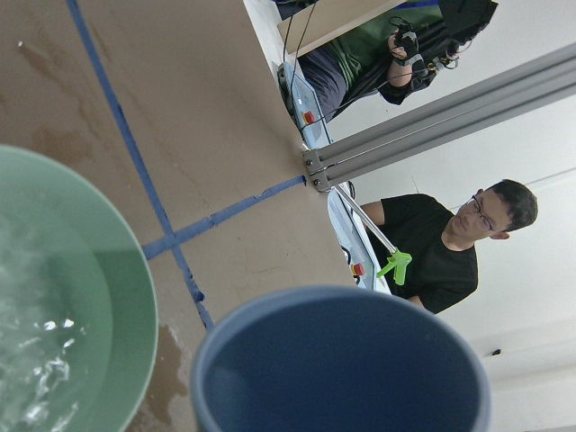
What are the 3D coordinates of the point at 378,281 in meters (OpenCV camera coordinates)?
(0.277, 0.207, 1.292)

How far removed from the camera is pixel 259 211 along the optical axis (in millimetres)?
444

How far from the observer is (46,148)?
22.6cm

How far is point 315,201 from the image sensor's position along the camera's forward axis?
0.63m

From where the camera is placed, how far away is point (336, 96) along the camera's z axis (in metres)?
1.51

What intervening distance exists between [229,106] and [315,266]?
22.7 cm

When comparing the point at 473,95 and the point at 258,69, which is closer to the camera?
the point at 473,95

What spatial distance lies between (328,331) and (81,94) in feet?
0.71

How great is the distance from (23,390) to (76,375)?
0.065 ft

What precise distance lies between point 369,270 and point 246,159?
0.72 meters

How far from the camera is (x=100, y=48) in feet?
0.97

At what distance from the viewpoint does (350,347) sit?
16.3 cm

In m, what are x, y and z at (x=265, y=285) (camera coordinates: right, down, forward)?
(-0.022, 0.068, 0.399)

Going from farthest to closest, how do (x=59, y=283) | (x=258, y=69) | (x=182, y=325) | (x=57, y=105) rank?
(x=258, y=69) → (x=182, y=325) → (x=57, y=105) → (x=59, y=283)

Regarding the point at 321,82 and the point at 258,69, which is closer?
the point at 258,69

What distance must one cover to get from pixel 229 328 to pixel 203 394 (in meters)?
0.03

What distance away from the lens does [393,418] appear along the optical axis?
0.506 feet

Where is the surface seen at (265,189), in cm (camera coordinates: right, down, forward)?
(-2.7, -2.9, 47.9)

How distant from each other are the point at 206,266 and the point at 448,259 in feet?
4.68

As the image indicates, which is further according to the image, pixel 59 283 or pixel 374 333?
pixel 59 283

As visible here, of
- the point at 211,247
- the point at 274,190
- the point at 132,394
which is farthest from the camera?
the point at 274,190

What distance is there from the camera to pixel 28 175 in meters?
0.17

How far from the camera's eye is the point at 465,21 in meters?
1.10
